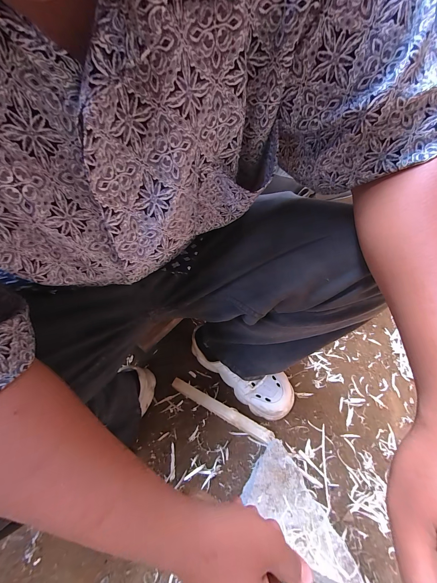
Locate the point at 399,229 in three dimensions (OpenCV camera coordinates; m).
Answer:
(0.155, -0.054, 0.212)

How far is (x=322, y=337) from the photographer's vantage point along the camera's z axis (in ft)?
1.307

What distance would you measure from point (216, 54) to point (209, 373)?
0.598m

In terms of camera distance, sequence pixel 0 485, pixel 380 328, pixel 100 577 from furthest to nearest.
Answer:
pixel 380 328, pixel 100 577, pixel 0 485

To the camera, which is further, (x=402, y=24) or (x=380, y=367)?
(x=380, y=367)

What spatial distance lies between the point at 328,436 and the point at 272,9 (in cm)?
61.1

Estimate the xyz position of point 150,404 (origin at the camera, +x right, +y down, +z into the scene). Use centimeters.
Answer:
(-16.6, 27.6, 60.1)

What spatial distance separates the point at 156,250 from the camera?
23.3 cm

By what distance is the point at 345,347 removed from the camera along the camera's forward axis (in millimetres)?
615

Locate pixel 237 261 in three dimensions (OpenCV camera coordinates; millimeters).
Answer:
(25, -40, 328)

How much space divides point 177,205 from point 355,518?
57.6 cm

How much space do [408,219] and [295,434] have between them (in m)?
0.452

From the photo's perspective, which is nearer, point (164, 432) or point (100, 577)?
point (100, 577)

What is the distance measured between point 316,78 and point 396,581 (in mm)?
678

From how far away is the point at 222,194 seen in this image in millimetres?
250

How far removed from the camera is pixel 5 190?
0.484 ft

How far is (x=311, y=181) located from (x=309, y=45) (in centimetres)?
11.2

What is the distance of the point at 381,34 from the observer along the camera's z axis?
0.547 ft

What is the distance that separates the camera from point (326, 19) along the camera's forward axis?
16.0 centimetres

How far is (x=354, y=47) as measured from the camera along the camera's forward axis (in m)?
0.172

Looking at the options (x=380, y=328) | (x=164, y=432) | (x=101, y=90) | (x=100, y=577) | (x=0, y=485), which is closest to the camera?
(x=101, y=90)

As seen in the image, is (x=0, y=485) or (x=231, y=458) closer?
(x=0, y=485)

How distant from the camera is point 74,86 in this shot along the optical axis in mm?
136
